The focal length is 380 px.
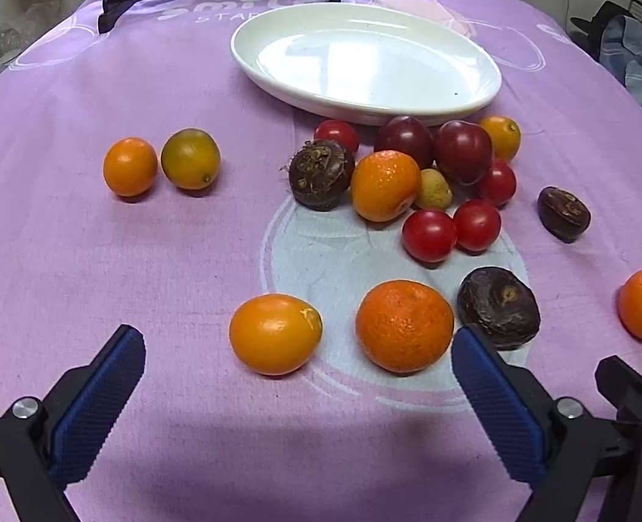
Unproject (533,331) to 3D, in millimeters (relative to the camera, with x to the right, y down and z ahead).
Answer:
(107, 38, 167)

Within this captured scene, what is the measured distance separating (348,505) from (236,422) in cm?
6.2

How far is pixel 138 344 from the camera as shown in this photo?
0.343ft

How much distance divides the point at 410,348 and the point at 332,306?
0.05m

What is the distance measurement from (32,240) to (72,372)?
0.18 m

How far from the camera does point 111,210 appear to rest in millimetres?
216

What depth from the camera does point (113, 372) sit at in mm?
87

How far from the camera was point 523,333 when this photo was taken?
0.545 ft

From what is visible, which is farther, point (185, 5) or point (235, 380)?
point (185, 5)

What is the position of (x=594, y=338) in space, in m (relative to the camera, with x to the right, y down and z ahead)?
(0.167, 0.051, 0.181)

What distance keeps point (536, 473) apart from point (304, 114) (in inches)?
10.98

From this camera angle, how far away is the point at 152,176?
0.22m

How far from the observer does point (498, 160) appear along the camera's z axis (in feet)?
0.74

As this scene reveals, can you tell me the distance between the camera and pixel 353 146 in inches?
9.46

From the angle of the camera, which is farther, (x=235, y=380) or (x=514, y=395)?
(x=235, y=380)

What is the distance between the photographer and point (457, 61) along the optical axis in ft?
1.11

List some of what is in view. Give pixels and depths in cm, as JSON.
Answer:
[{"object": "white dish", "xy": [366, 64], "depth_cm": 33.1}, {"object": "dark fruit", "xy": [499, 308], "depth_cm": 17.0}, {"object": "purple worktop", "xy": [181, 494], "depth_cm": 13.2}]

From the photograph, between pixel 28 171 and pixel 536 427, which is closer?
pixel 536 427
